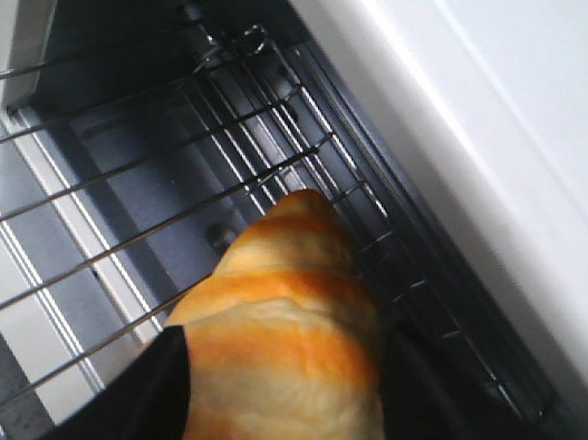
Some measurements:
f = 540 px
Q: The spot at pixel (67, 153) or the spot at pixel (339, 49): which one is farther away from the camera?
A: the spot at pixel (67, 153)
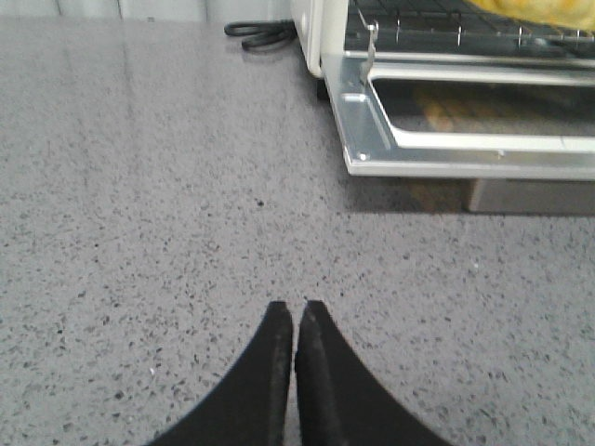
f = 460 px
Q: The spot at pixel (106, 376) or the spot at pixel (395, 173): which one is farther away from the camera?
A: the spot at pixel (395, 173)
